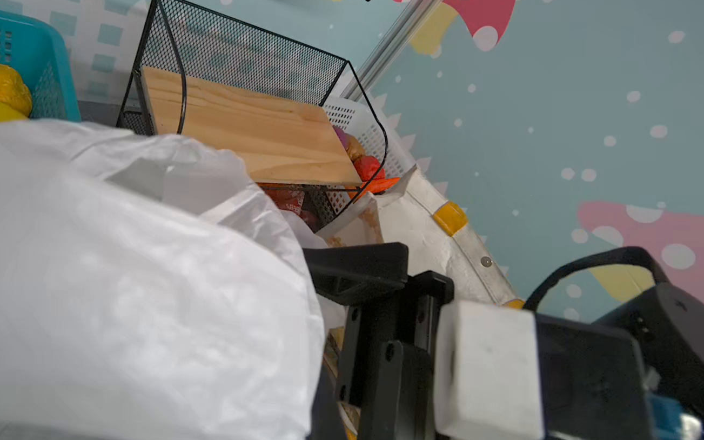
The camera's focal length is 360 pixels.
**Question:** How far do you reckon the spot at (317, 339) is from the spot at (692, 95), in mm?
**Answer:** 678 millimetres.

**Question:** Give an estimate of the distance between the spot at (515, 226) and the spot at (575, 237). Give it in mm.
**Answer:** 87 millimetres.

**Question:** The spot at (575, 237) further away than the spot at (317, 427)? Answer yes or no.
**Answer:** Yes.

